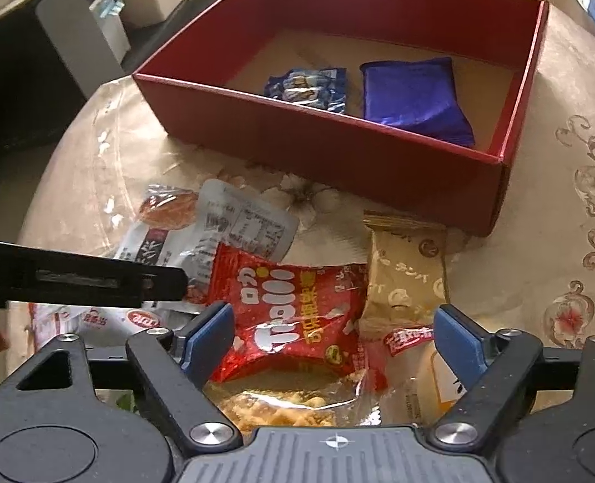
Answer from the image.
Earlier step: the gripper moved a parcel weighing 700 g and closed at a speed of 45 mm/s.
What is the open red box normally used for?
It is used for holding or storing things.

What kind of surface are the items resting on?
They are on a table with a shiny beige, flower-patterned covering.

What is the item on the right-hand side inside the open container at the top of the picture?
A shiny blue-purple packet

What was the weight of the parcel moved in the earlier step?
700 g

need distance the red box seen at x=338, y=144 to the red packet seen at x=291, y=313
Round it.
About 10cm.

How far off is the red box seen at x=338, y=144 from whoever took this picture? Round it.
About 23cm.

